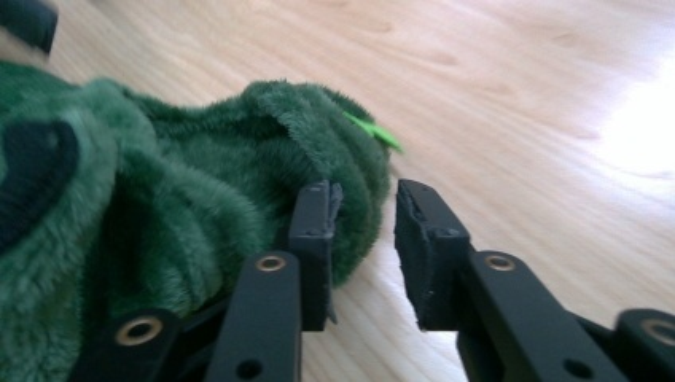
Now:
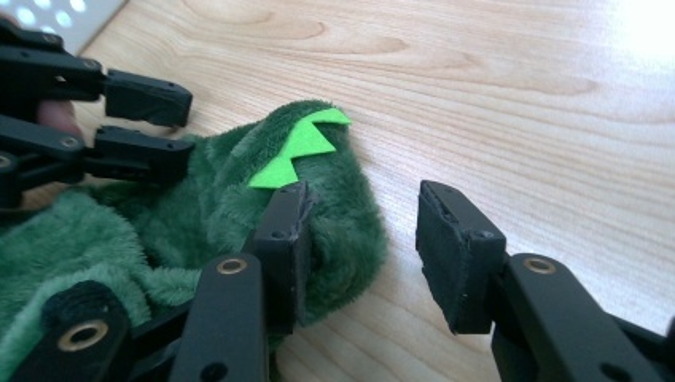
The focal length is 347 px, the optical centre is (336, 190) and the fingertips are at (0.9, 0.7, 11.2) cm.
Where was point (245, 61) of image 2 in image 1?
[315, 31]
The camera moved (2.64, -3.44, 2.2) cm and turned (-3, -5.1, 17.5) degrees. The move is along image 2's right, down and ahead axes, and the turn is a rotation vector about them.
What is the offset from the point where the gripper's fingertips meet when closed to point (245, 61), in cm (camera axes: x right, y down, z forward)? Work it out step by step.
Match in image 1: (315, 31)
Lens distortion: small
Corrected for the turn = (315, 31) rotated by (3, 5.1, -17.5) degrees = (295, 19)
Shift in x = 295 − 245 = 50 px
Pixels from centre = 295 − 336 = -41 px
Depth = (focal length × move right − pixels from centre × move ahead) ÷ shift = (347 × 2.64 − (-41) × 2.2) ÷ 50 = (916.08 − (-90.2)) ÷ 50 = 1006.28 ÷ 50 = 20.1 cm
Right of the camera = (x − centre x) × depth ÷ focal length = (245 − 336) × 20.1 ÷ 347 = -5.3 cm
Down from the camera = (y − centre y) × depth ÷ focal length = (61 − 190) × 20.1 ÷ 347 = -7.5 cm
Offset = (right, down, depth) − fingertips = (-5.3, -7.5, 20.1) − (0.9, 0.7, 11.2) = (-6.2, -8.2, 8.9) cm
Between the fingers? no
